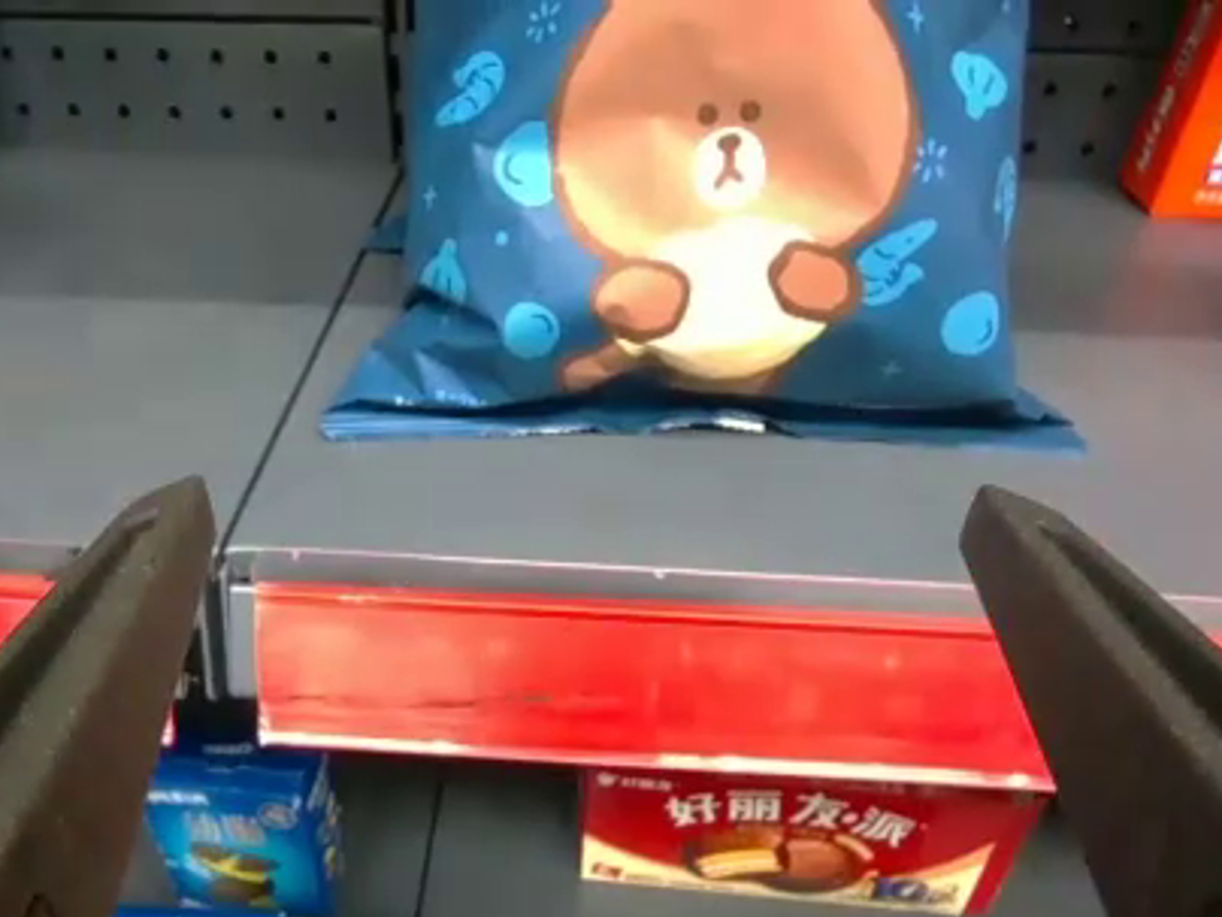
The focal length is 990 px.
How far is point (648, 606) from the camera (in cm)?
23.3
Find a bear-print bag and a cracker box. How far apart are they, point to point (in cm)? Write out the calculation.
Bear-print bag: pixel (715, 170), depth ≈ 23.6 cm
Cracker box: pixel (881, 845), depth ≈ 55.9 cm
Offset across the image ≈ 30.5 cm
Depth offset = 55.9 − 23.6 = 32.3 cm
Straight-line distance = √(offset across the image² + depth offset²) = √(30.5² + 32.3²) = 44.4 cm
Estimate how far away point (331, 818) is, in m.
0.583
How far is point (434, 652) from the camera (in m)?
0.236
